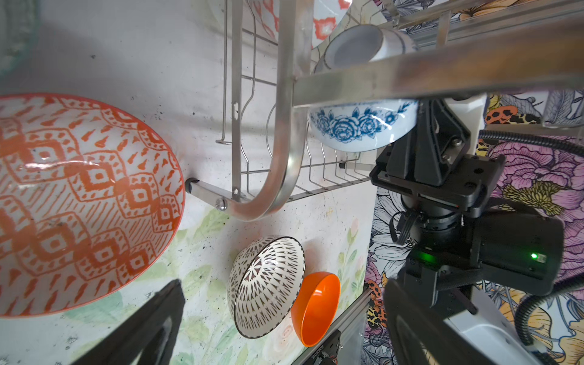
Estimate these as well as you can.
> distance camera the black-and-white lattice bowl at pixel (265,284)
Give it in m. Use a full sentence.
In camera coordinates, the black-and-white lattice bowl at pixel (265,284) has a depth of 0.29 m.
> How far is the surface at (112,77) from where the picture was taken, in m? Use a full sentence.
The camera sees the surface at (112,77) at a depth of 0.16 m.
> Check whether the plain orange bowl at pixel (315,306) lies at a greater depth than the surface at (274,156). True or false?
True.
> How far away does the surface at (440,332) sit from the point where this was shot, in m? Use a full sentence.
The depth of the surface at (440,332) is 0.07 m.
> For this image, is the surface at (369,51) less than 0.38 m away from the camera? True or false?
True.
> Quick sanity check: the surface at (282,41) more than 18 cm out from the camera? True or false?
False.
